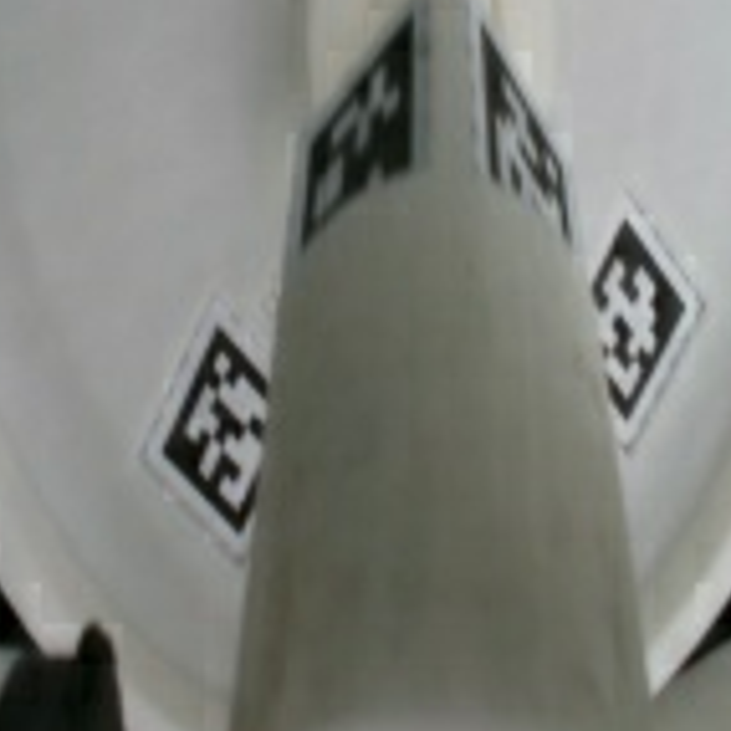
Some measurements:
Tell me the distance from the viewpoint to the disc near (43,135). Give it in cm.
~16.2 centimetres
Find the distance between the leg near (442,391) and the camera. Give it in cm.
~7.9 centimetres
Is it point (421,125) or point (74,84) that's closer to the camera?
Point (421,125)
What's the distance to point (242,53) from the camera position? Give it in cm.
~16.2 centimetres
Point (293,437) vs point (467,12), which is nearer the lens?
Point (293,437)
